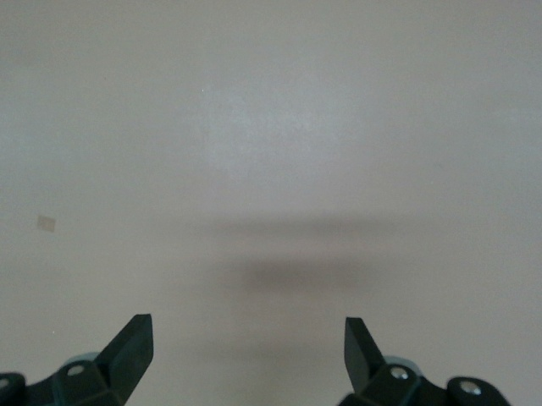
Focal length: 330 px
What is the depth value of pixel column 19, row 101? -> About 523 mm.
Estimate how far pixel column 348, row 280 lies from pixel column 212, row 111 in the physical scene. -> About 354 mm.
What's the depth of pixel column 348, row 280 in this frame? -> About 544 mm.
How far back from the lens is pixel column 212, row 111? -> About 518 mm.
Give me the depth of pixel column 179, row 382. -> About 574 mm.
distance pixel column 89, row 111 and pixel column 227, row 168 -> About 241 mm.
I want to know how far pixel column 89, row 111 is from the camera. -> About 522 mm.
